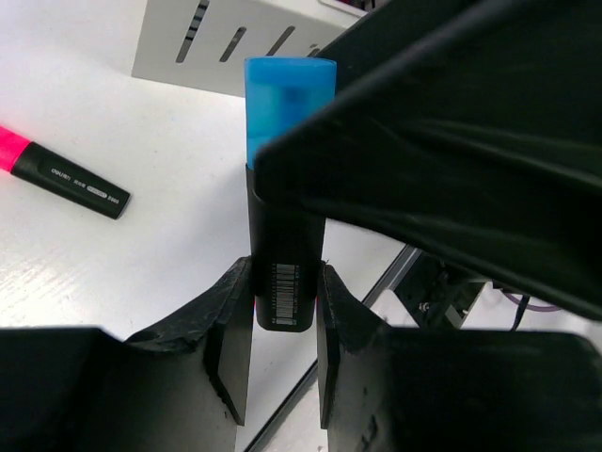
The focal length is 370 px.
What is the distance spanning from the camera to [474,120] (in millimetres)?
65

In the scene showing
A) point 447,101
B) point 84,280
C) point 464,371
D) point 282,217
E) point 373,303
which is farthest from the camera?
point 373,303

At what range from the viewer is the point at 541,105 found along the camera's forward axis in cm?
6.1

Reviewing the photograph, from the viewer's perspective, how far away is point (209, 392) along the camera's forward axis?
0.075 metres

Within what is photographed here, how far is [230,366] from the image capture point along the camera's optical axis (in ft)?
0.317

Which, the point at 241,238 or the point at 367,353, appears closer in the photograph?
the point at 367,353

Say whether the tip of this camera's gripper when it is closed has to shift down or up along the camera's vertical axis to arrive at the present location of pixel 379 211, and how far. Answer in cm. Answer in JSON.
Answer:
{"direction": "up", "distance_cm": 2.0}

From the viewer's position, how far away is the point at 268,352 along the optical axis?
335 millimetres

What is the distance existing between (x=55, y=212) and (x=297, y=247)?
226mm

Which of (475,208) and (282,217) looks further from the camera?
(282,217)

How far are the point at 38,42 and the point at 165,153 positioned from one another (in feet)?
0.391

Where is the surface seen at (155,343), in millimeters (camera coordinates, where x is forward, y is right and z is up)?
(65, -26, -20)

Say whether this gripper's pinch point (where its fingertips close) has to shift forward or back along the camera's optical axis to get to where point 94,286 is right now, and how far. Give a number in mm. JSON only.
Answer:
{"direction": "forward", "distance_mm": 124}

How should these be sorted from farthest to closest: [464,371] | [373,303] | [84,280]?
1. [373,303]
2. [84,280]
3. [464,371]

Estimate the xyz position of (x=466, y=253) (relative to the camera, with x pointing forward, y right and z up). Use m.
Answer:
(0.076, 0.034, -0.005)

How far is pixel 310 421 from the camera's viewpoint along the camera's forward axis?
13.47 inches

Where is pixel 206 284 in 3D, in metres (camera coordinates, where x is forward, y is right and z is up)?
(0.315, -0.081, -0.047)

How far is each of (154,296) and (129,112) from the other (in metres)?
0.152

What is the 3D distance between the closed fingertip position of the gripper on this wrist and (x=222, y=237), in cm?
19.0

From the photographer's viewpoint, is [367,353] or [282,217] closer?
[367,353]

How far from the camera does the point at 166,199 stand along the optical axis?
1.012ft

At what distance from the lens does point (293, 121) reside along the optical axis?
0.347ft

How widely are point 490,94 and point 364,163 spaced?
0.99 inches

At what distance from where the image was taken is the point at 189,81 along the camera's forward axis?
32.3 cm

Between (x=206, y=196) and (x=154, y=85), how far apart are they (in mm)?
105

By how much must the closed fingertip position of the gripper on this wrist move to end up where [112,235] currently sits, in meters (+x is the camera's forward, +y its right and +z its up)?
(0.135, -0.140, 0.012)
